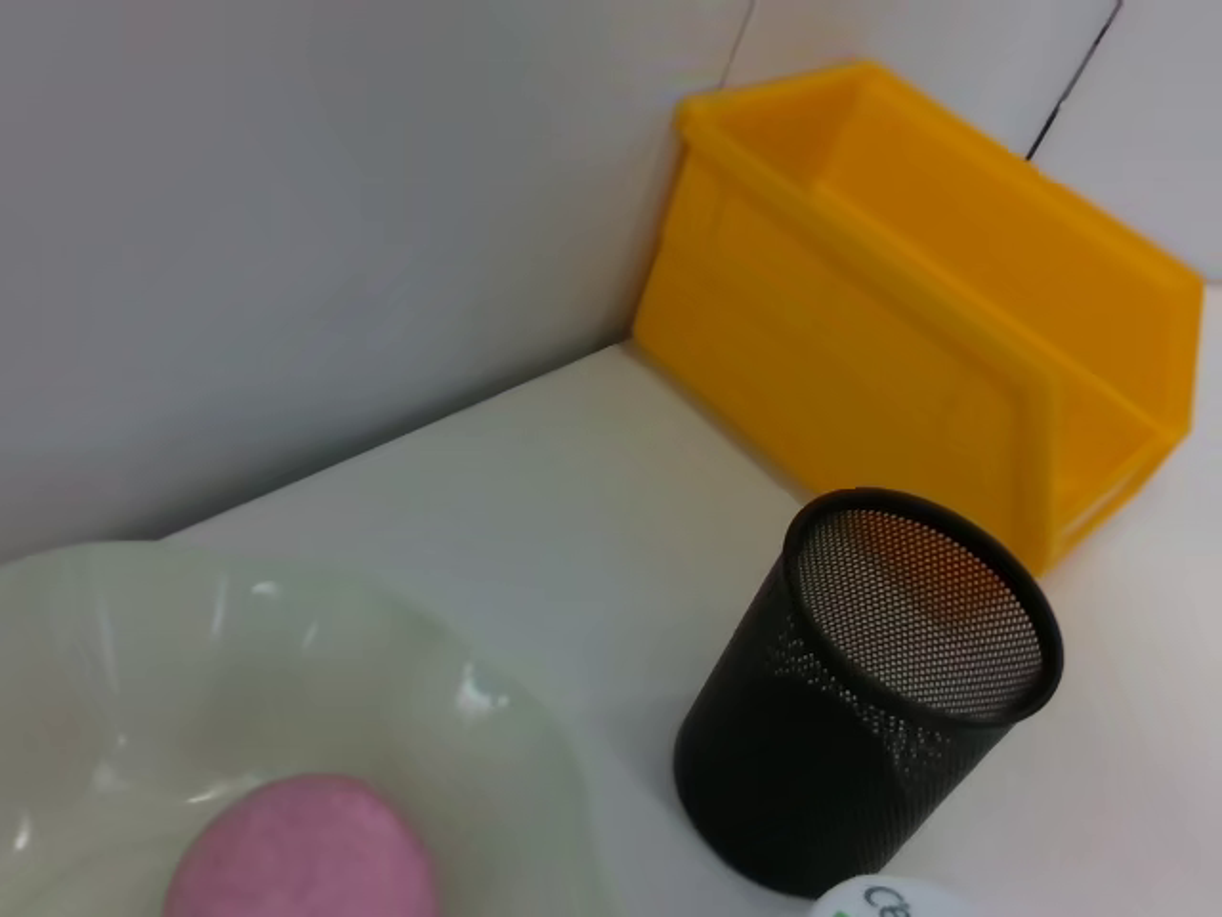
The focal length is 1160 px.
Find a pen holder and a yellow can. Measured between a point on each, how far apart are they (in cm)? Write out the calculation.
Pen holder: pixel (860, 747), depth: about 31.7 cm
Yellow can: pixel (898, 325), depth: about 43.7 cm
Gap in the image plane: about 13.5 cm
Depth gap = 43.7 - 31.7 = 12.0 cm
Straight-line distance = sqrt(gap in the image plane^2 + depth gap^2) = sqrt(13.5^2 + 12.0^2) = 18.1 cm
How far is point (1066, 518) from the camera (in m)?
0.446
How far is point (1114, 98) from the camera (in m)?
0.772
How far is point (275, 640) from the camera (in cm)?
33.4
